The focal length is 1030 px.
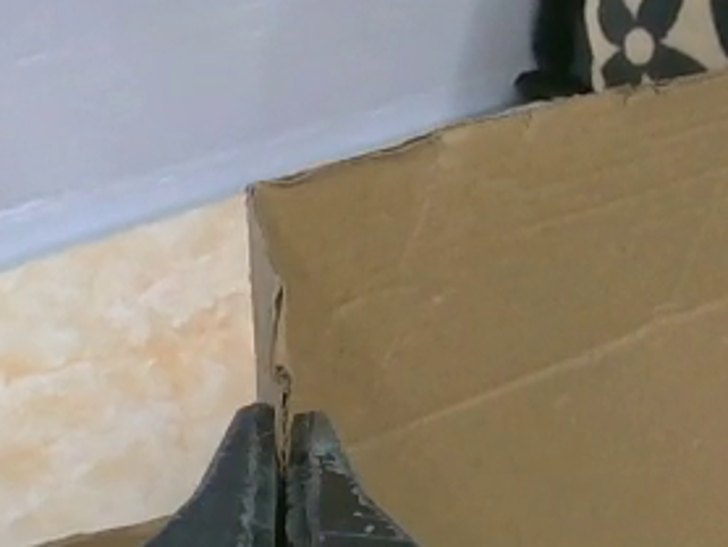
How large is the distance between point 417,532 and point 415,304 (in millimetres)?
51

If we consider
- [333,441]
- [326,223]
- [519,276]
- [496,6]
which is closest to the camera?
[333,441]

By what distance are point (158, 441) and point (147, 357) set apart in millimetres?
48

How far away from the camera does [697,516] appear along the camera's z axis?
0.258m

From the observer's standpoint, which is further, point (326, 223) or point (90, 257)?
point (90, 257)

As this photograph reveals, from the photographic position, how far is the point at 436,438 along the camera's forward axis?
212 mm

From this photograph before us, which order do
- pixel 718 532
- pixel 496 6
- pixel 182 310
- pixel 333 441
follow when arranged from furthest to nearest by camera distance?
pixel 496 6
pixel 182 310
pixel 718 532
pixel 333 441

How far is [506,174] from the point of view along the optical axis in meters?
0.204

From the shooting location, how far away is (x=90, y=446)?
1.440 ft

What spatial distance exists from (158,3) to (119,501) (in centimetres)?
23.7

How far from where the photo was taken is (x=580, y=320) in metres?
0.224

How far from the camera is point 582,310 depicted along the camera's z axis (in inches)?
8.79

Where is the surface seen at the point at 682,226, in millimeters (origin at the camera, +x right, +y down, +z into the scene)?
(71, -10, 235)

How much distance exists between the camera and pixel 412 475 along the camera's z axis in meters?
0.212

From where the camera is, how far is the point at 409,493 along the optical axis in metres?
0.213

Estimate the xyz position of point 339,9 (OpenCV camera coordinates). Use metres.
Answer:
(-0.014, -0.140, 0.549)

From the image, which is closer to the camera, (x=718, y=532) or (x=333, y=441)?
(x=333, y=441)

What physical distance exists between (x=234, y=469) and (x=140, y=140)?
1.458ft

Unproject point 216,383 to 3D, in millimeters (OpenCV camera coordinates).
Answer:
(-68, 51, 466)

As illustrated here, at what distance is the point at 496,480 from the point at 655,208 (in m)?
0.069

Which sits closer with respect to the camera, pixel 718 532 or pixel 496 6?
pixel 718 532

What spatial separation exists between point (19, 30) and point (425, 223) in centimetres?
33.3

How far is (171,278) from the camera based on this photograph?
0.510 metres
